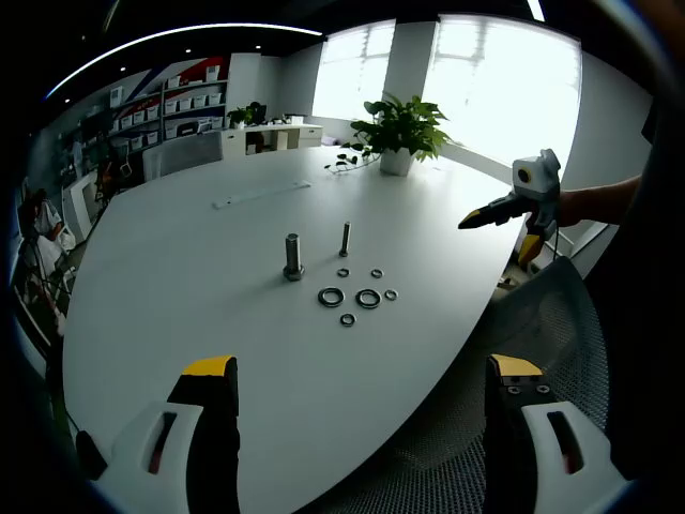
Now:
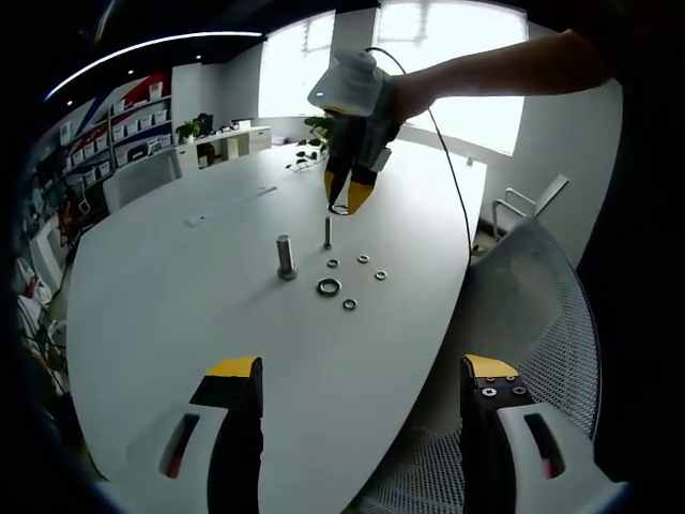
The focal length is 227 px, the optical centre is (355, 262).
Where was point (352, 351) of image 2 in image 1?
[335, 371]
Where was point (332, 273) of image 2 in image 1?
[339, 283]
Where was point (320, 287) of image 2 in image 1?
[322, 295]
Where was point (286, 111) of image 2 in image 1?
[339, 114]
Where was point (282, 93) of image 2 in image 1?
[337, 95]
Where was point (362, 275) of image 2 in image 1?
[371, 290]
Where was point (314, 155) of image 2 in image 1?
[354, 160]
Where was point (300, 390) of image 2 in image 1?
[268, 396]
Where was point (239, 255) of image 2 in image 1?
[252, 246]
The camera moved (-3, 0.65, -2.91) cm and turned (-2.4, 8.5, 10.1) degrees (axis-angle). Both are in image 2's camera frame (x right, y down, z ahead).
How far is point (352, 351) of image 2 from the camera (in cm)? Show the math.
In image 1: (335, 371)
Lens distortion: too large to triangulate
Estimated depth ≈ 24.6 cm
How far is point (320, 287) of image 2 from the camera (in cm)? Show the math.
In image 1: (322, 295)
Lens distortion: small
With the camera's turn undone = (322, 295) rotated by (2.4, -8.5, -10.1) degrees = (293, 295)
Disparity in x = 293 − 320 = -27 px
Pixels from centre = 293 − 355 = -62 px
Depth = (focal length × move right − pixels from centre × move ahead) / disparity = (227 × (-3) − (-62) × (-2.91)) / (-27) = (-681 − 180.42) / (-27) = -861.42 / (-27) = 31.9 cm
